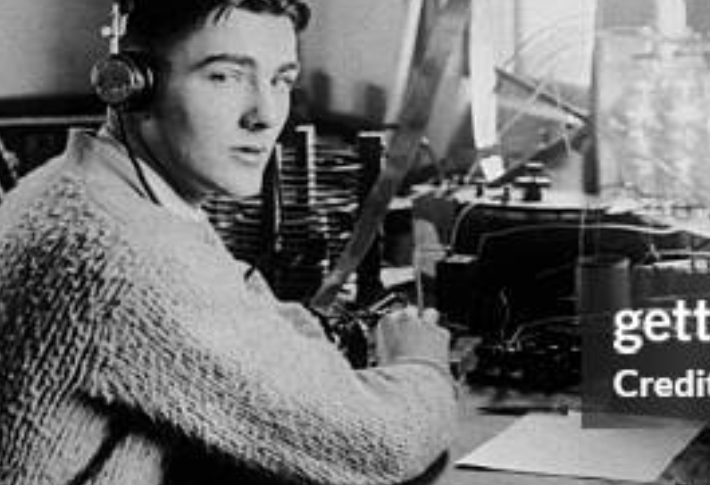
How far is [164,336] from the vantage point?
145 cm

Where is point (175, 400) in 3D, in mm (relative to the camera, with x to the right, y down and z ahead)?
(-147, 130, 1456)

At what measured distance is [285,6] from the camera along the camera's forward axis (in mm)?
1674

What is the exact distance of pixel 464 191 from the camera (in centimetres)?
254

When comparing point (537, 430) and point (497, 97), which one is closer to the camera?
point (537, 430)

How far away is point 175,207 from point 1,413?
0.98ft

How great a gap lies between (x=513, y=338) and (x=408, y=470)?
0.60 metres

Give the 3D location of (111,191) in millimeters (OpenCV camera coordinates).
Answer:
(-211, -44, 1524)

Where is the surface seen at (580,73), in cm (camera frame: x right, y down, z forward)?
(45, -33, 344)

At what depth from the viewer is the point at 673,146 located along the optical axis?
97.6 inches

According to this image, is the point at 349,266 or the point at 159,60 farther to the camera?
the point at 349,266

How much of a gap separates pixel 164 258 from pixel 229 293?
0.08 metres

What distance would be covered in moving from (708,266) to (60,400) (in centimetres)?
89

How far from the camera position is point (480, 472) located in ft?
5.64

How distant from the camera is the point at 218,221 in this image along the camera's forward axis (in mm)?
2697

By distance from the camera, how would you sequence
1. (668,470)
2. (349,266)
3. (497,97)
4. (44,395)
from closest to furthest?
(44,395), (668,470), (349,266), (497,97)

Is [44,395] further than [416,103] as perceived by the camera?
No

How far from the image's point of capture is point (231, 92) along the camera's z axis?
1659mm

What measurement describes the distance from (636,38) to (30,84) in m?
2.63

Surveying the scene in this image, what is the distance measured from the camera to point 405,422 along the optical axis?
1.63 m

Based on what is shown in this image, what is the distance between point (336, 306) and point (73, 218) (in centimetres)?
101

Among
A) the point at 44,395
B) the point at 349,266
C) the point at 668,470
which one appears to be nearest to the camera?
the point at 44,395

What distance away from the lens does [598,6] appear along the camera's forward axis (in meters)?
2.67
